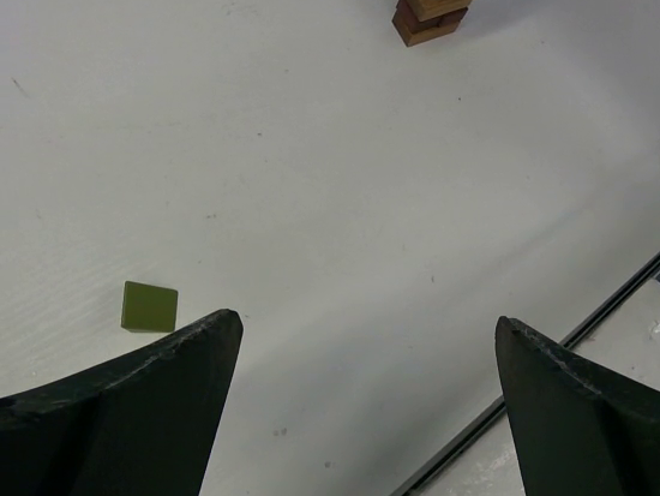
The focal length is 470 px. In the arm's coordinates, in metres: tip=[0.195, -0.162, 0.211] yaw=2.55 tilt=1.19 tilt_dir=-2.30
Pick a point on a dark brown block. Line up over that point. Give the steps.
Dark brown block: pixel (429, 27)
Going straight down, the gripper lands at: (283, 371)
Offset right in the image: about 0.103 m
Offset up in the image: about 0.305 m
Image right, in the arm's axes = (cos(yaw), sin(yaw)) = (cos(2.55), sin(2.55)) = (-0.830, 0.558)
Image up, in the arm's axes = (-sin(yaw), cos(yaw)) = (-0.558, -0.830)
Move = offset right * image right + offset up * image up = 0.103 * (-0.830, 0.558) + 0.305 * (-0.558, -0.830) = (-0.256, -0.196) m
Goal = tip + move = (0.195, -0.162) + (-0.256, -0.196) = (-0.061, -0.358) m
Distance to move = sqrt((-0.256)^2 + (-0.196)^2) = 0.322 m
Lined up to begin with (within 0.02 m)? 0.322 >= 0.02, so no
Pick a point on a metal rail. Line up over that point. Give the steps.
Metal rail: pixel (613, 300)
Going straight down, the gripper lands at: (283, 371)
Offset right in the image: about 0.305 m
Offset up in the image: about 0.076 m
Image right, in the arm's axes = (cos(yaw), sin(yaw)) = (cos(2.55), sin(2.55)) = (-0.830, 0.558)
Image up, in the arm's axes = (-sin(yaw), cos(yaw)) = (-0.558, -0.830)
Move = offset right * image right + offset up * image up = 0.305 * (-0.830, 0.558) + 0.076 * (-0.558, -0.830) = (-0.296, 0.107) m
Goal = tip + move = (0.195, -0.162) + (-0.296, 0.107) = (-0.101, -0.055) m
Distance to move = sqrt((-0.296)^2 + 0.107^2) = 0.315 m
Lined up to begin with (within 0.02 m)? 0.315 >= 0.02, so no
